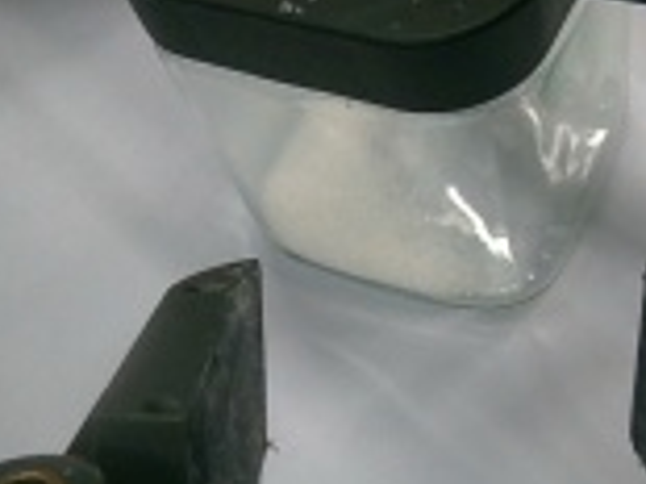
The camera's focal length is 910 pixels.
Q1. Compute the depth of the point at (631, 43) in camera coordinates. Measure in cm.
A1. about 20.9 cm

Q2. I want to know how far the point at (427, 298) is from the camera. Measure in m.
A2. about 0.186 m

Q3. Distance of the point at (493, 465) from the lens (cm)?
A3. about 16.5 cm

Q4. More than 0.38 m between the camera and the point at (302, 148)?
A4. nope

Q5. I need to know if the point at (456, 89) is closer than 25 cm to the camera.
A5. yep

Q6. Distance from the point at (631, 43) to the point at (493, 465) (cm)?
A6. about 10.6 cm

